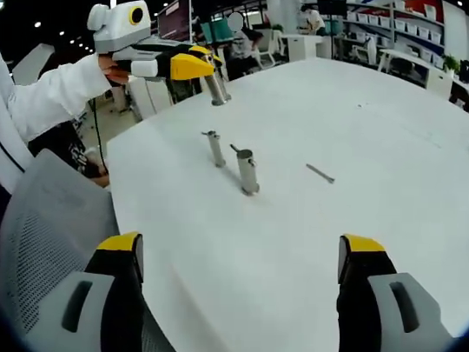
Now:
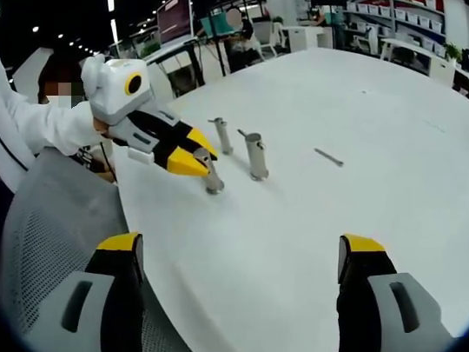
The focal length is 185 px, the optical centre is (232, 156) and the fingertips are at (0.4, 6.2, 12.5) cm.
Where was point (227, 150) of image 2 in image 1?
[220, 163]
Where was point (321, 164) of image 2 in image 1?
[313, 180]
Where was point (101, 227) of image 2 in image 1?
[94, 232]
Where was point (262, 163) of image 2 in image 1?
[253, 179]
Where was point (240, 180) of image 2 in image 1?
[231, 193]
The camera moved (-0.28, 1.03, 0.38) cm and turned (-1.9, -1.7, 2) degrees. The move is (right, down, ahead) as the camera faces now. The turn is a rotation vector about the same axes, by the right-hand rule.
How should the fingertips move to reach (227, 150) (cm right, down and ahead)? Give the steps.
Match in image 1: (220, 163)
Lens distortion: small
With the camera's turn undone = (220, 163) rotated by (1.9, 1.7, -2) degrees = (226, 157)
Parallax in y = 157 - 150 = 7 px, too small to triangulate
Depth by eye ≈ 30.0 cm
Right of the camera = (x - centre x) · depth / focal length = (227 - 232) · 30.0 / 185 = -0.8 cm
Down from the camera = (y - centre y) · depth / focal length = (150 - 156) · 30.0 / 185 = -1.0 cm
From the fingertips = (right, down, depth) - fingertips = (-0.8, -1.0, 30.0) - (0.4, 6.2, 12.5) = (-1.2, -7.2, 17.5) cm
Would closing now pinch that exact spot? no
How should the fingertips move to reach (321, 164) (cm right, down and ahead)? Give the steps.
Match in image 1: (313, 180)
Lens distortion: small
With the camera's turn undone = (313, 180) rotated by (1.9, 1.7, -2) degrees = (320, 171)
Parallax in y = 171 - 164 = 7 px, too small to triangulate
Depth by eye ≈ 24.1 cm
Right of the camera ≈ 12.6 cm
Down from the camera ≈ 1.2 cm
From the fingertips = (right, down, depth) - fingertips = (12.6, 1.2, 24.1) - (0.4, 6.2, 12.5) = (12.2, -5.0, 11.6) cm
Would closing now pinch that exact spot? no
